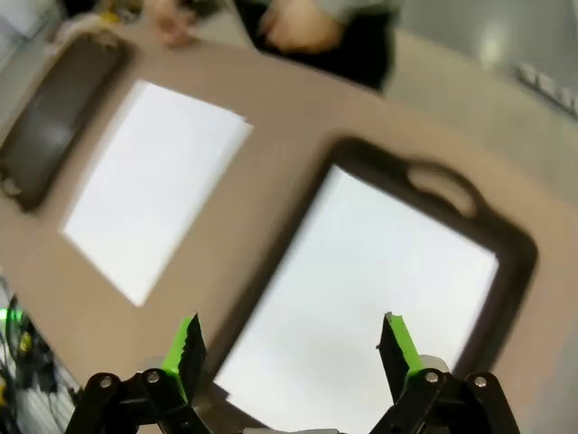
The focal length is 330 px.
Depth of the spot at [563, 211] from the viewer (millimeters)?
328 millimeters.

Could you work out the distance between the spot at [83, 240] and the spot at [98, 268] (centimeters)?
6.0 centimeters.

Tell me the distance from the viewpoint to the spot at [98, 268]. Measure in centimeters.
43.1 centimeters.

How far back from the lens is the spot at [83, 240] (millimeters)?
448 millimeters.

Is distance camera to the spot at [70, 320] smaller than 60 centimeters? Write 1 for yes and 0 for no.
1

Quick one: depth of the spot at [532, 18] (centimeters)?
135.8 centimeters.

